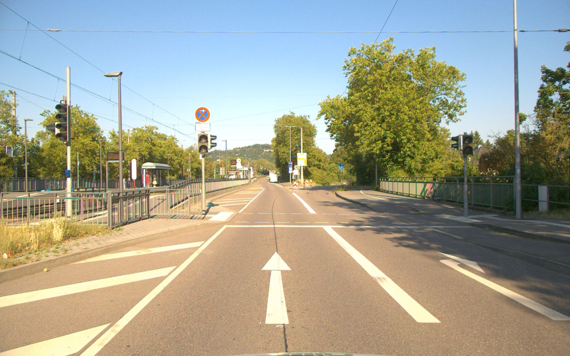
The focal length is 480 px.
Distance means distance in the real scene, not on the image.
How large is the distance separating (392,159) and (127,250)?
1580 inches

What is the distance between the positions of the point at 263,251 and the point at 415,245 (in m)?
3.65

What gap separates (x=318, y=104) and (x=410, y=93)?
35.2 ft

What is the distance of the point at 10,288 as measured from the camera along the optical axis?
6527 millimetres

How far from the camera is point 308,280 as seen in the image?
7.25m

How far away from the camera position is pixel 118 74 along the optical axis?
1532 cm

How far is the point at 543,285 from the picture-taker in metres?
7.02

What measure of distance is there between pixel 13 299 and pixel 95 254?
331 cm

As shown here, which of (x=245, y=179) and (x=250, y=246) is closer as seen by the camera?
(x=250, y=246)

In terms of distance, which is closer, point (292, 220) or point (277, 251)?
point (277, 251)

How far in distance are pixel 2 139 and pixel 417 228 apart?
176ft

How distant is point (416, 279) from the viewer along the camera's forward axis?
24.3 feet

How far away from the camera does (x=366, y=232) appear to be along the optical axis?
1380cm

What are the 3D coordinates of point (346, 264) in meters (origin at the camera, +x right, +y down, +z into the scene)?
(1.02, 1.54, 8.64)

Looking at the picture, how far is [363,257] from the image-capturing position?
9345 millimetres

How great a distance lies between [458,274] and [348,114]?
41.5 meters

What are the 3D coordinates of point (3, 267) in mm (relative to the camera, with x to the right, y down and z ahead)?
(-4214, 1294, 7063)

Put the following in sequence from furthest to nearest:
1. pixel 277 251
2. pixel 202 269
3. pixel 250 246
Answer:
pixel 250 246, pixel 277 251, pixel 202 269

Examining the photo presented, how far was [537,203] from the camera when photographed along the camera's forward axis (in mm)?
17768

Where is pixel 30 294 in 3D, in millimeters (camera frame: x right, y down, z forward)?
(-3336, 1458, 6163)

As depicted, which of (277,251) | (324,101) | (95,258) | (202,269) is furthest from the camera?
(324,101)

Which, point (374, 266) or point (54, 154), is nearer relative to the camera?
point (374, 266)

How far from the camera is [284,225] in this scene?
1564 cm
